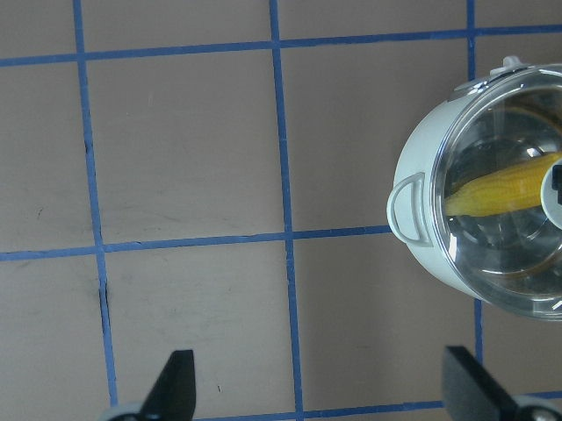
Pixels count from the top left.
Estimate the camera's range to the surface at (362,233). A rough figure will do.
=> About 0.52m from the camera.
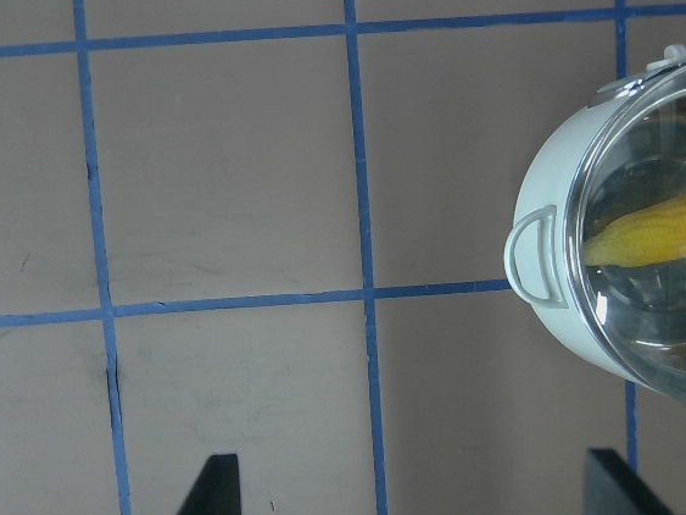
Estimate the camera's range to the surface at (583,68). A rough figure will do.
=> About 0.50m from the camera.
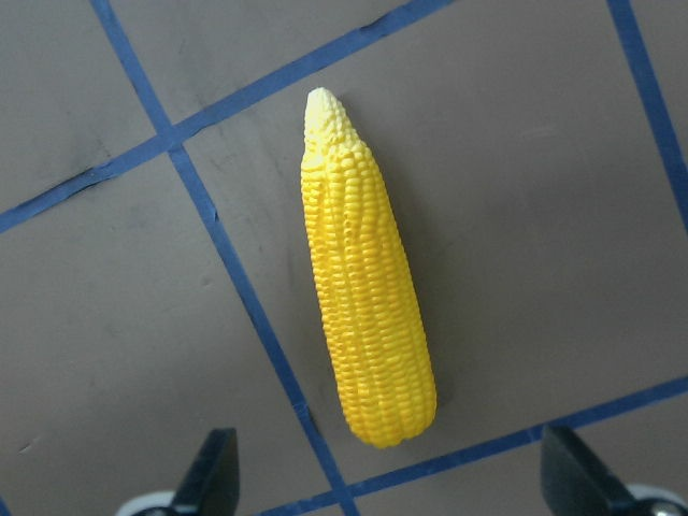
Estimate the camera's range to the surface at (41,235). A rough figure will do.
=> About 0.30m from the camera.
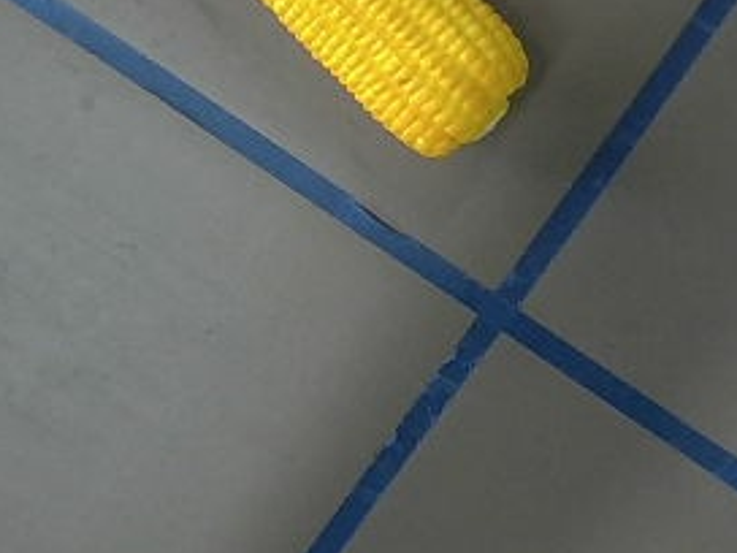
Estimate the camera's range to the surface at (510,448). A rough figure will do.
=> About 0.45m from the camera.
